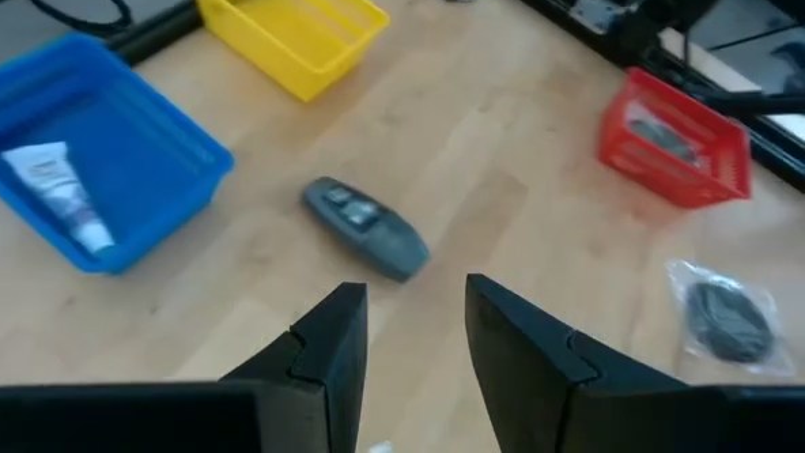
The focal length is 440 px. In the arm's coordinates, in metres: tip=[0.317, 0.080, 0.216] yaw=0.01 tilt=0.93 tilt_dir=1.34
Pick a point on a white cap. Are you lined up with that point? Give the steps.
White cap: pixel (90, 234)
Where the gripper would land if lowered vertically: (288, 407)
Error right in the picture ≈ -0.142 m
Error up in the picture ≈ 0.095 m
Picture right, in the arm's axes = (cos(yaw), sin(yaw)) = (cos(0.01), sin(0.01)) = (1.000, 0.010)
Picture up, in the arm's axes = (-sin(yaw), cos(yaw)) = (-0.010, 1.000)
Move = error right · picture right + error up · picture up = -0.142 · (1.000, 0.010) + 0.095 · (-0.010, 1.000) = (-0.143, 0.094) m
Goal = tip + move = (0.317, 0.080) + (-0.143, 0.094) = (0.174, 0.174) m
Distance to move = √((-0.143)² + 0.094²) = 0.171 m
Lined up (within 0.02 m)? 0.171 ≥ 0.02, so no
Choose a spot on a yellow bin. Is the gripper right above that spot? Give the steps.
Yellow bin: pixel (293, 18)
Where the gripper would land if lowered vertically: (288, 407)
Error right in the picture ≈ -0.034 m
Error up in the picture ≈ 0.366 m
Picture right, in the arm's axes = (cos(yaw), sin(yaw)) = (cos(0.01), sin(0.01)) = (1.000, 0.010)
Picture up, in the arm's axes = (-sin(yaw), cos(yaw)) = (-0.010, 1.000)
Move = error right · picture right + error up · picture up = -0.034 · (1.000, 0.010) + 0.366 · (-0.010, 1.000) = (-0.038, 0.366) m
Goal = tip + move = (0.317, 0.080) + (-0.038, 0.366) = (0.279, 0.446) m
Distance to move = √((-0.038)² + 0.366²) = 0.368 m
Lined up (within 0.02 m)? 0.368 ≥ 0.02, so no
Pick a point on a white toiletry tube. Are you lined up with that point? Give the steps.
White toiletry tube: pixel (38, 161)
Where the gripper would land if lowered vertically: (288, 407)
Error right in the picture ≈ -0.191 m
Error up in the picture ≈ 0.147 m
Picture right, in the arm's axes = (cos(yaw), sin(yaw)) = (cos(0.01), sin(0.01)) = (1.000, 0.010)
Picture up, in the arm's axes = (-sin(yaw), cos(yaw)) = (-0.010, 1.000)
Move = error right · picture right + error up · picture up = -0.191 · (1.000, 0.010) + 0.147 · (-0.010, 1.000) = (-0.192, 0.145) m
Goal = tip + move = (0.317, 0.080) + (-0.192, 0.145) = (0.125, 0.225) m
Distance to move = √((-0.192)² + 0.145²) = 0.241 m
Lined up (within 0.02 m)? 0.241 ≥ 0.02, so no
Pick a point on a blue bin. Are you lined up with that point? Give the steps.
Blue bin: pixel (65, 97)
Where the gripper would land if lowered vertically: (288, 407)
Error right in the picture ≈ -0.191 m
Error up in the picture ≈ 0.204 m
Picture right, in the arm's axes = (cos(yaw), sin(yaw)) = (cos(0.01), sin(0.01)) = (1.000, 0.010)
Picture up, in the arm's axes = (-sin(yaw), cos(yaw)) = (-0.010, 1.000)
Move = error right · picture right + error up · picture up = -0.191 · (1.000, 0.010) + 0.204 · (-0.010, 1.000) = (-0.193, 0.202) m
Goal = tip + move = (0.317, 0.080) + (-0.193, 0.202) = (0.124, 0.282) m
Distance to move = √((-0.193)² + 0.202²) = 0.279 m
Lined up (within 0.02 m)? 0.279 ≥ 0.02, so no
